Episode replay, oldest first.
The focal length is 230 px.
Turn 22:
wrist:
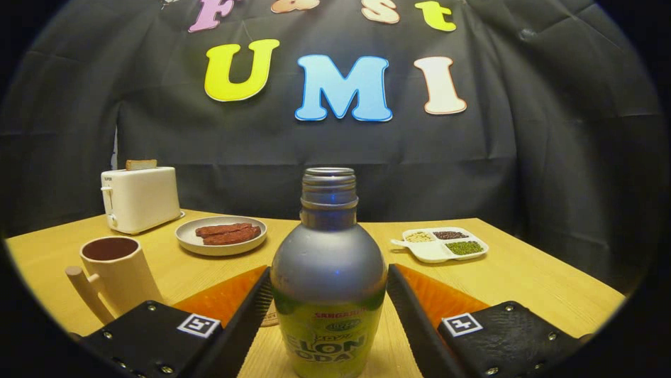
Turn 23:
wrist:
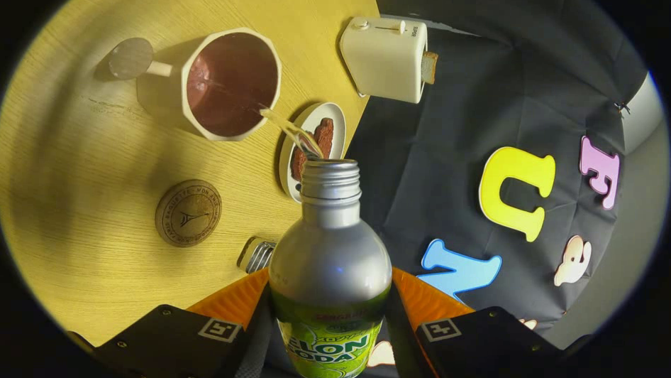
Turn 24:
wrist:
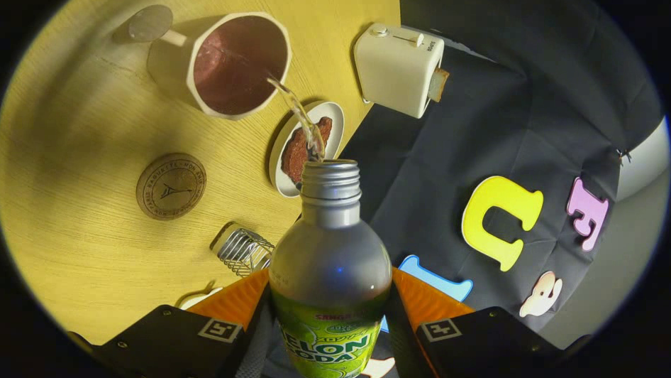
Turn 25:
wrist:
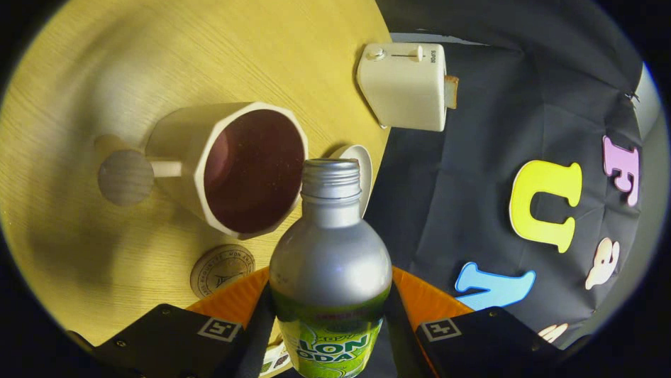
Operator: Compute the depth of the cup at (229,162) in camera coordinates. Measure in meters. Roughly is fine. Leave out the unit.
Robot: 0.17
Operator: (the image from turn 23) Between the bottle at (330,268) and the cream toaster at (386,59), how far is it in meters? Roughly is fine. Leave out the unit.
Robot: 0.40
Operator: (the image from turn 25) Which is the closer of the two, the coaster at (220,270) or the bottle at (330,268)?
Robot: bottle
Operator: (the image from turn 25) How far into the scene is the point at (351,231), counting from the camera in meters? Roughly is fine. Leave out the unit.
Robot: 0.10
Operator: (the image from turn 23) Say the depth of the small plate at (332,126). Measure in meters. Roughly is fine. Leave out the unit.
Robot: 0.43
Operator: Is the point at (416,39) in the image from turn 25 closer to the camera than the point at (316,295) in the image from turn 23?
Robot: No
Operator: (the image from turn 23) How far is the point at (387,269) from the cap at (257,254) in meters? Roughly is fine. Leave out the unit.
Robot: 0.29
